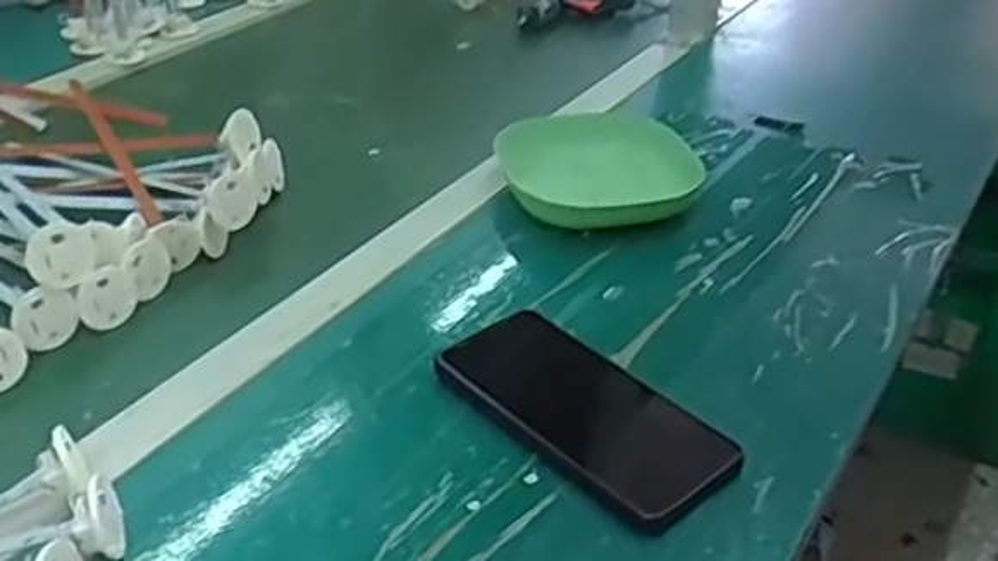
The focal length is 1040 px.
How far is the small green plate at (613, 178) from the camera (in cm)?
77.2
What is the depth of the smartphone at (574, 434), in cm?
55.0
